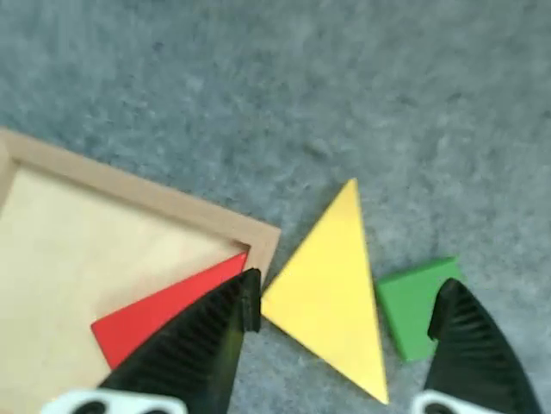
From where this photo was taken, how far away is the yellow triangle @ (331, 294)? No need to be exact.
6 in
If I'm looking through this camera, how far away is the green square @ (417, 307)? No need to be exact.
6 in
is pixel (402, 141) closer than 5 in to the camera
no
Can you tell how far pixel (174, 147) is from the camera? No need to be exact.
7 in
How far from the camera would you say pixel (48, 135) is? No need to be exact.
7 in
Let me know the depth of pixel (283, 21). No need to be exact.
7 in
Report the depth value at pixel (355, 284). No need to be exact.
6 in
